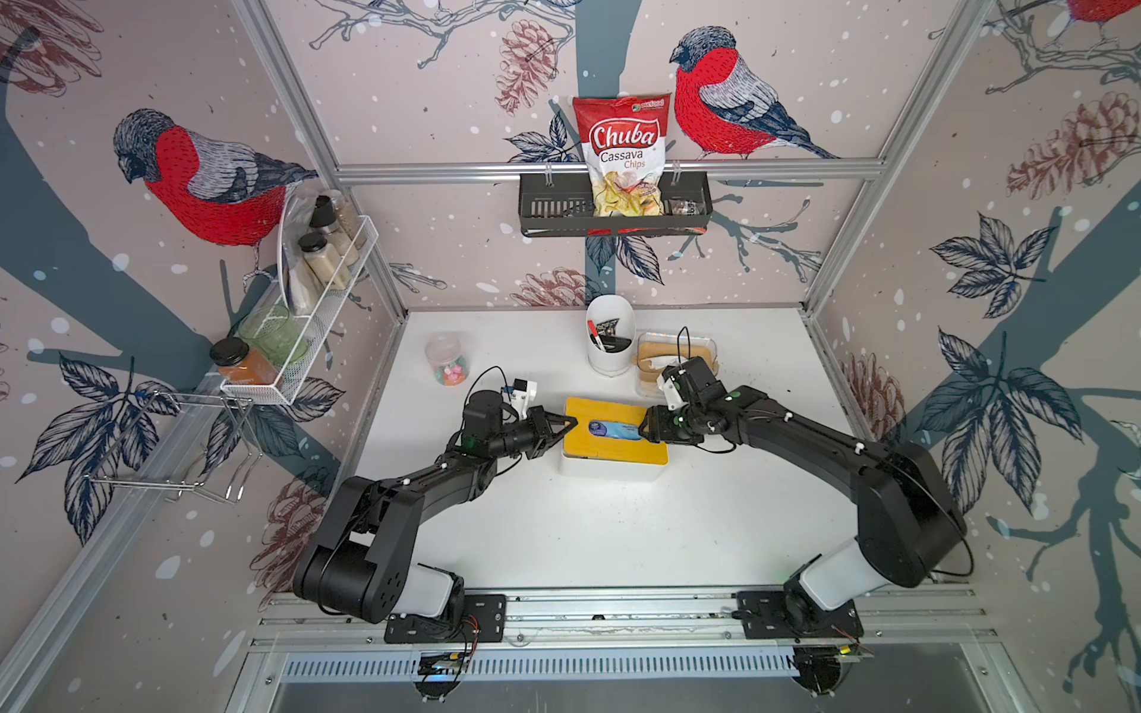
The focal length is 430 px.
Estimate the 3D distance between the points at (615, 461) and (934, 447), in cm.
63.8
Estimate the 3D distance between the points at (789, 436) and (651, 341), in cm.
51.8
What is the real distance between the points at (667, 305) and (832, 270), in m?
0.445
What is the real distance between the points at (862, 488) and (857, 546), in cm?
9.1
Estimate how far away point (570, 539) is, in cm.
83.9
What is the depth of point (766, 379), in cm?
108.9
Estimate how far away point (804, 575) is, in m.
0.643
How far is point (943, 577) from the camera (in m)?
0.829
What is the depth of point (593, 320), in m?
1.034
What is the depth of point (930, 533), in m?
0.455
